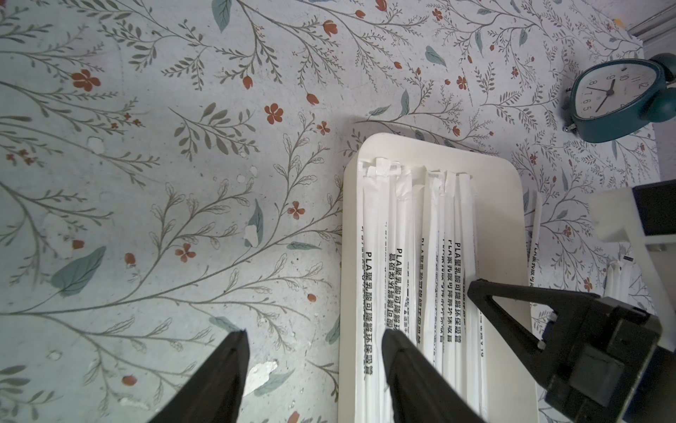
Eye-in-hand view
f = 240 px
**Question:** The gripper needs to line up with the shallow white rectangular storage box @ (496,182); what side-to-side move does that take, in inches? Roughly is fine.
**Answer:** Right 7 in

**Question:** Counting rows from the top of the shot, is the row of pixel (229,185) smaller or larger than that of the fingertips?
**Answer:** Smaller

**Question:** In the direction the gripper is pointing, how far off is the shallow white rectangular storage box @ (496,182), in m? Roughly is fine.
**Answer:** 0.17 m

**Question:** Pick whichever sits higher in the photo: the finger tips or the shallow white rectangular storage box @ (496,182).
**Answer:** The shallow white rectangular storage box @ (496,182)

